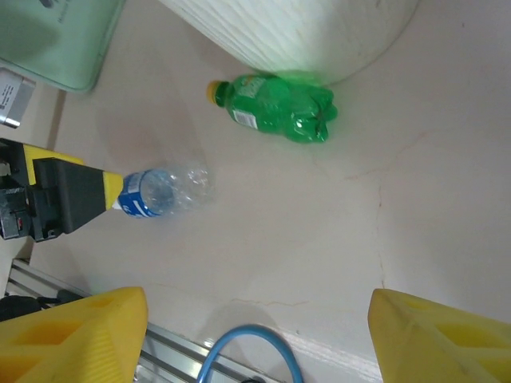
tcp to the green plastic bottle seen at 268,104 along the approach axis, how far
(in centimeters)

25.3 centimeters.

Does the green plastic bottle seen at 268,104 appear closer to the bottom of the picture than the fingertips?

No.

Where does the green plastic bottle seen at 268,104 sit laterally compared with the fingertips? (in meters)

Right: 0.011 meters.

